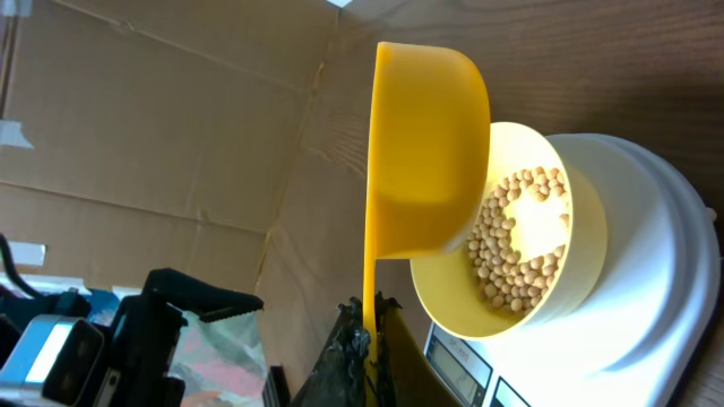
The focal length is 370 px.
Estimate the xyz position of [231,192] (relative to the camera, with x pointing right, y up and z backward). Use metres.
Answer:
(-0.317, 0.022, -0.916)

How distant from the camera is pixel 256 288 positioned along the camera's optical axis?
3.265ft

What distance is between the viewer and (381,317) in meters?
0.082

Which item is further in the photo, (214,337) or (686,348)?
(214,337)

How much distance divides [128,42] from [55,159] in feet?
0.964

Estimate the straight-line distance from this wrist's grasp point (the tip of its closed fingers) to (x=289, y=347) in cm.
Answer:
62.1

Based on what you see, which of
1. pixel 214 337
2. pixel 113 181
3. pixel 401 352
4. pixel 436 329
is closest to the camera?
pixel 401 352

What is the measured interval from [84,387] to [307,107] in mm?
791

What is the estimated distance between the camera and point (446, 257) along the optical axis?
248 millimetres

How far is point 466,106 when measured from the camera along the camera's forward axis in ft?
0.315

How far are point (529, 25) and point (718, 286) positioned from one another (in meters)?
0.245

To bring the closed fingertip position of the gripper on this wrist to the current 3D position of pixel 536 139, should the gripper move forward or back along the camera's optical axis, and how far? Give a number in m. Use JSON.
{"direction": "forward", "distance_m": 0.087}

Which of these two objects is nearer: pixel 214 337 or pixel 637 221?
pixel 637 221

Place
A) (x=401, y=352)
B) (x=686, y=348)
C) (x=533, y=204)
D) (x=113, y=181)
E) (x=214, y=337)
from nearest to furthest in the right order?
(x=401, y=352) < (x=686, y=348) < (x=533, y=204) < (x=113, y=181) < (x=214, y=337)

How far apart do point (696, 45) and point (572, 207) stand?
0.458ft

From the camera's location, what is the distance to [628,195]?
0.176 m

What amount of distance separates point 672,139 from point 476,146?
17.6 centimetres

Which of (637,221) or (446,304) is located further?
(446,304)

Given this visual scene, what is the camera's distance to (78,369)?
0.698ft

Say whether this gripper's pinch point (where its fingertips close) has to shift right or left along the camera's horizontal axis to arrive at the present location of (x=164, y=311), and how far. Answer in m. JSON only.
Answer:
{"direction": "left", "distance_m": 0.153}

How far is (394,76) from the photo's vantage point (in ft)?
0.308

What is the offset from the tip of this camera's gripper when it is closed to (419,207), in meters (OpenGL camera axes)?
(0.016, 0.033, 0.000)

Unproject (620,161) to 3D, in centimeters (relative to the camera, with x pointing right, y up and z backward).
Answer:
(13.3, 2.1, -18.4)

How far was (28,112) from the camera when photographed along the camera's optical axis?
74.0 cm

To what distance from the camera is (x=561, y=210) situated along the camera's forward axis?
200 millimetres

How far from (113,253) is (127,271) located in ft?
0.182

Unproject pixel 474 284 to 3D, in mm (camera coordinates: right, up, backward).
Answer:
(75, -53, -237)
